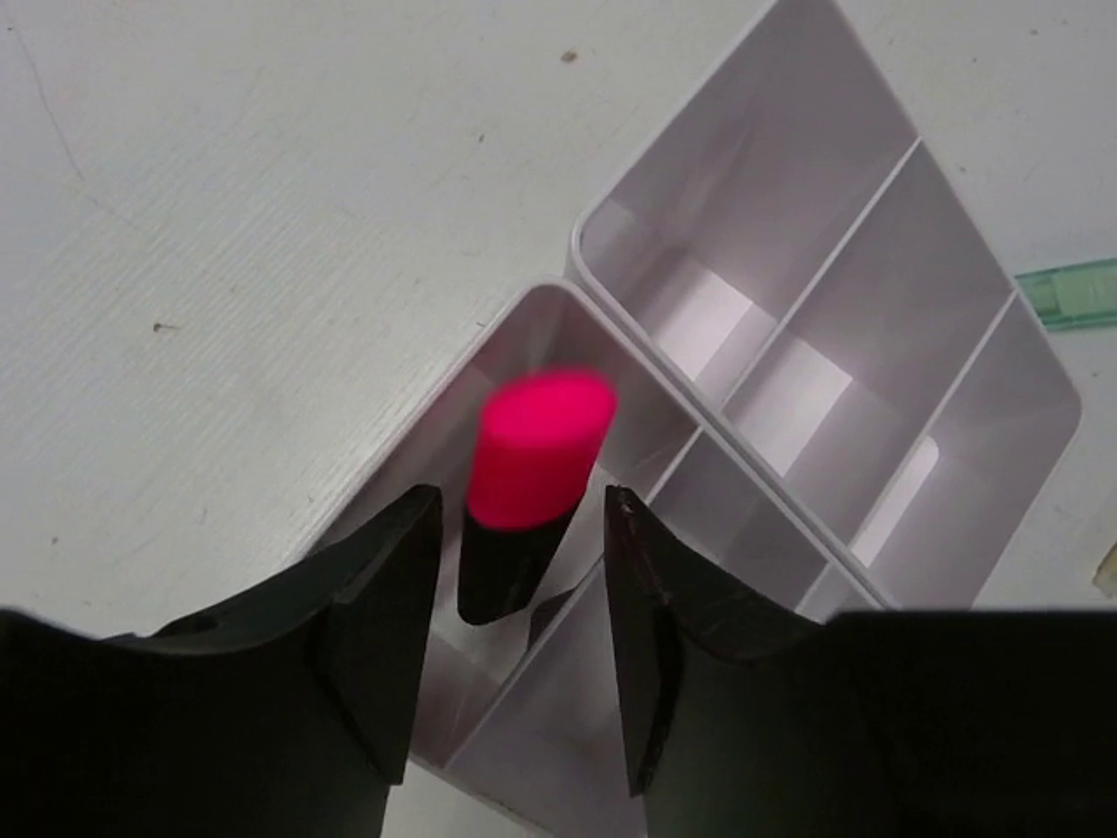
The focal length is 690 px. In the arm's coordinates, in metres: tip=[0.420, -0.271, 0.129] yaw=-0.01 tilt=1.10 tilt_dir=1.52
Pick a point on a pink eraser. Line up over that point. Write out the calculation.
Pink eraser: pixel (545, 423)
Where the gripper would land: (514, 533)
Error right in the picture ≈ 0.004 m
Error up in the picture ≈ 0.013 m
Picture right, in the arm's axes = (cos(yaw), sin(yaw)) = (cos(-0.01), sin(-0.01)) = (1.000, -0.010)
Picture up, in the arm's axes = (-sin(yaw), cos(yaw)) = (0.010, 1.000)
Move = error right × picture right + error up × picture up = 0.004 × (1.000, -0.010) + 0.013 × (0.010, 1.000) = (0.004, 0.013) m
New position = tip + move = (0.420, -0.271) + (0.004, 0.013) = (0.424, -0.258) m
Length of the move = √(0.004² + 0.013²) = 0.014 m
Lined up before the move (within 0.02 m)? 0.014 < 0.02, so yes
